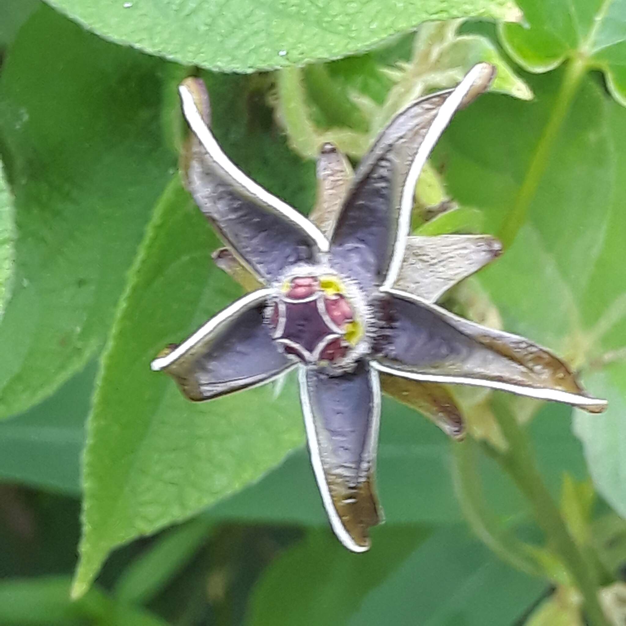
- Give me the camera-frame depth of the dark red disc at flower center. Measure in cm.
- 6.1 cm
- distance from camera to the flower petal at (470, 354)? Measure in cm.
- 6.1 cm
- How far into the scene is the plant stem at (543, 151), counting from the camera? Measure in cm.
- 7.7 cm
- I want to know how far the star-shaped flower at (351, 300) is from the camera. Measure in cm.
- 6.3 cm
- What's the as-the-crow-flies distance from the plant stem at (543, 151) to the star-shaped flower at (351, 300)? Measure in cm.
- 2.0 cm
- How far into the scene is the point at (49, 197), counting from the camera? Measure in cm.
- 8.3 cm
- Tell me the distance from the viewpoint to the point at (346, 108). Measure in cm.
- 7.9 cm
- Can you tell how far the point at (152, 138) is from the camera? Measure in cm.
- 8.5 cm
